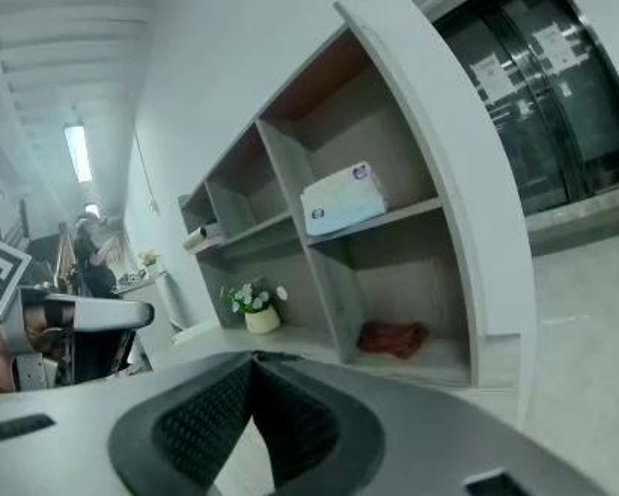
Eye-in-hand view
What's the depth of the spot at pixel (115, 101) in this frame in metres?
Answer: approximately 1.485 metres
Range to the spot at pixel (417, 73) in metres?
Answer: approximately 0.336 metres
Of the spot at pixel (341, 195) and the spot at pixel (112, 109), is the latter farther from the camera? (Y/N)
Answer: Y
Where along the depth axis is the spot at pixel (401, 148), counting from the camera in metres?
Answer: approximately 0.400 metres
distance from the spot at pixel (401, 148) to the spot at pixel (115, 101) in metres?
Answer: approximately 2.675 metres
